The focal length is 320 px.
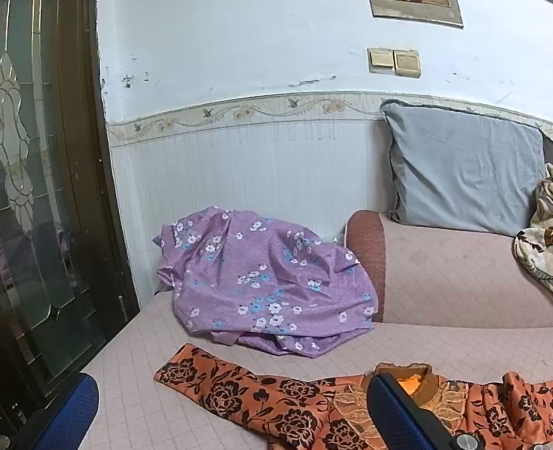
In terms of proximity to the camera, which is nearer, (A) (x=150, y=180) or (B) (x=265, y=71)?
(B) (x=265, y=71)

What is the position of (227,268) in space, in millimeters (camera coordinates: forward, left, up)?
(824, 130, -113)

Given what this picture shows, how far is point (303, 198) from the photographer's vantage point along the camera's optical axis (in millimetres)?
1077

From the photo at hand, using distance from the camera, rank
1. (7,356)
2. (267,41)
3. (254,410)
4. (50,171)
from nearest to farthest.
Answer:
(254,410)
(7,356)
(50,171)
(267,41)

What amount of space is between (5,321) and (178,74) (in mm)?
1013

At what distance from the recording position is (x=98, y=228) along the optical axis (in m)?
1.056

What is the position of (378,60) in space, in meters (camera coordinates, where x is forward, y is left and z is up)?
(0.918, -0.347, 0.554)

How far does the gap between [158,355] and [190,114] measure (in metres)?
0.840

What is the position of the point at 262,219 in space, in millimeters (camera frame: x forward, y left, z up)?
(965, 43, 16)

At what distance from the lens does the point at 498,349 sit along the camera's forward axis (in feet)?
1.944

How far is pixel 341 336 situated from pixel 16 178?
3.203ft

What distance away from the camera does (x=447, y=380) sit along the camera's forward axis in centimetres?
50.0

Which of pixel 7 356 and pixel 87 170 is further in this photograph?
pixel 87 170

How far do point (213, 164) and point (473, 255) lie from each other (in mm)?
892

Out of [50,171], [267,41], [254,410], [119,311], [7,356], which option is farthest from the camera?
[119,311]

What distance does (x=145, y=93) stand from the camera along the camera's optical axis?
1098 mm

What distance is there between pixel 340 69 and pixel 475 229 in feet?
2.113

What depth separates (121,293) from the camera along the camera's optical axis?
1147 millimetres

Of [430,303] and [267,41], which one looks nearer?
[430,303]

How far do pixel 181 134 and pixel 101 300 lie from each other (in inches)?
27.55

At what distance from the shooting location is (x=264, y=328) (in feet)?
2.051

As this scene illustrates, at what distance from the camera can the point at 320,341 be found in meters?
0.652

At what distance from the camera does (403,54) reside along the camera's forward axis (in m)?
0.894
